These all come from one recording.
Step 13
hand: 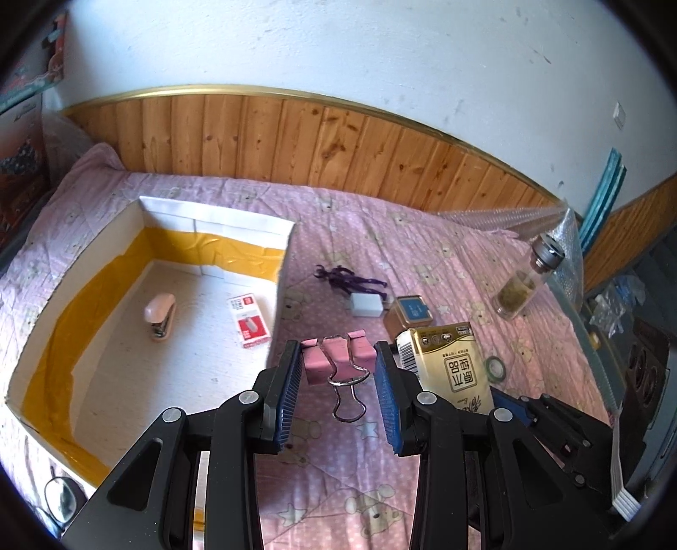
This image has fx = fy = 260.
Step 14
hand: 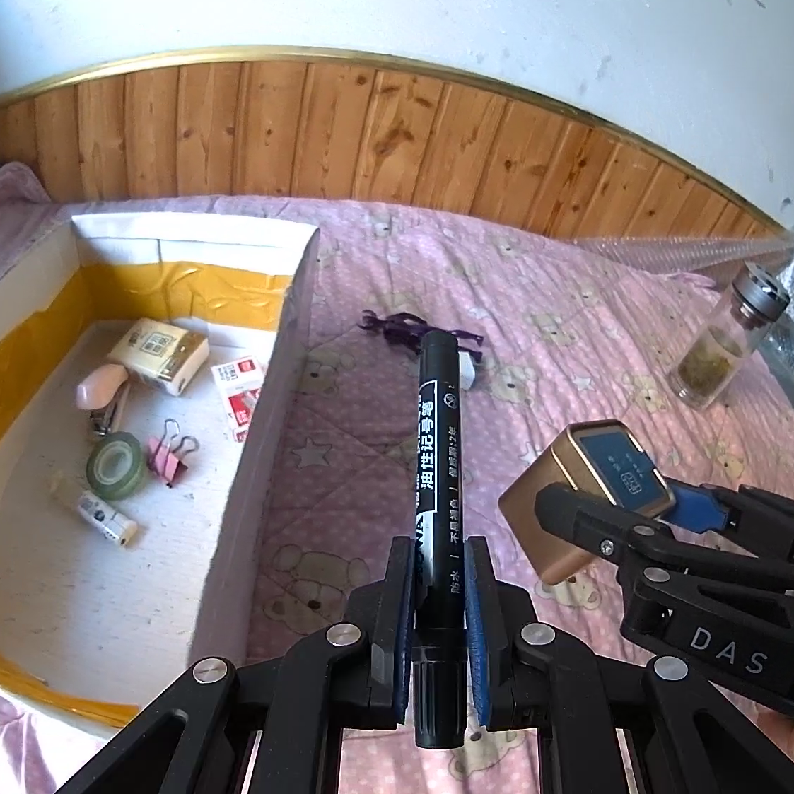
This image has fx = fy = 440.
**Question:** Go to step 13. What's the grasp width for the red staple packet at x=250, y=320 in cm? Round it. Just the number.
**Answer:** 3

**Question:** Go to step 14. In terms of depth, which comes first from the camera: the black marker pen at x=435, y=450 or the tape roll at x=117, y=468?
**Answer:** black marker pen

